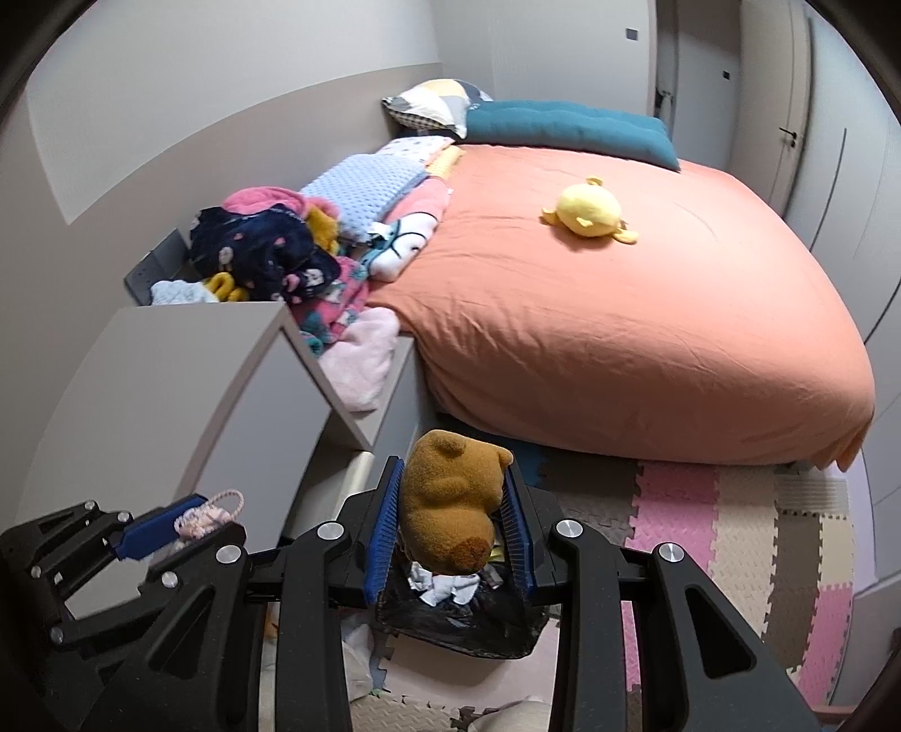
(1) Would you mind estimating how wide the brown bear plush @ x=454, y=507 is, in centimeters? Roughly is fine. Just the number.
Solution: 3
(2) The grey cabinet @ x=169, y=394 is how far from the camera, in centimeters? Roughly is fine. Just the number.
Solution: 27
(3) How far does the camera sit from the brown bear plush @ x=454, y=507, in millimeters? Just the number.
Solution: 93
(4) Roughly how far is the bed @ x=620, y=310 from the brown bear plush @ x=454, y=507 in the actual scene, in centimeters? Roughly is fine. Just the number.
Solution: 70
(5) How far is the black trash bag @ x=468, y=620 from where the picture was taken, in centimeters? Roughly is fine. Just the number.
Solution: 68
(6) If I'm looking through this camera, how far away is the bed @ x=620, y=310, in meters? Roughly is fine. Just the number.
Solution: 0.66
